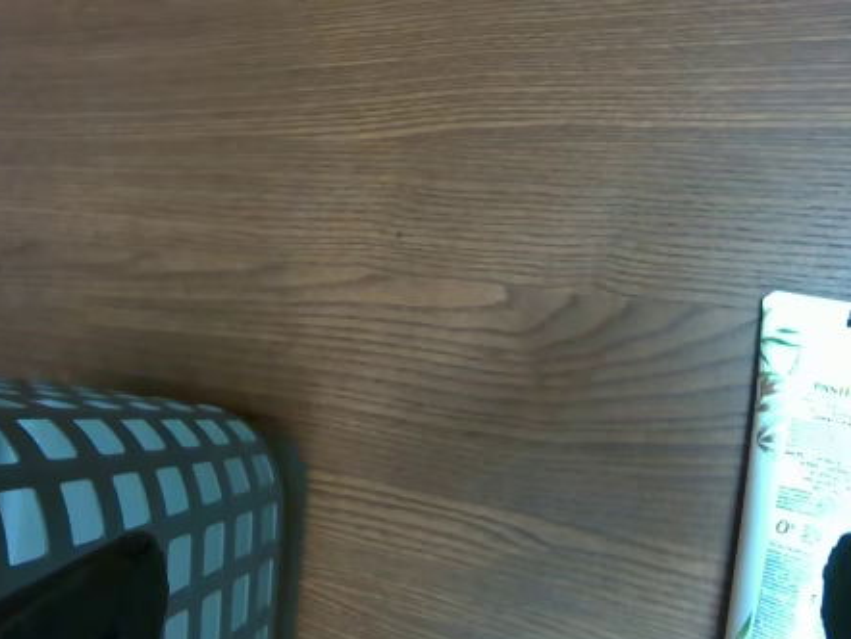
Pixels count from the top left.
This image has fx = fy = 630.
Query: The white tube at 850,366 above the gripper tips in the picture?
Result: Yes.
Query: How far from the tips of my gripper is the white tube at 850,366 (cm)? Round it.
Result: 25 centimetres from the fingertips.
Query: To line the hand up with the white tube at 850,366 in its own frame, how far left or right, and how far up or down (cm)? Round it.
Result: Go 16 centimetres right and 6 centimetres down.
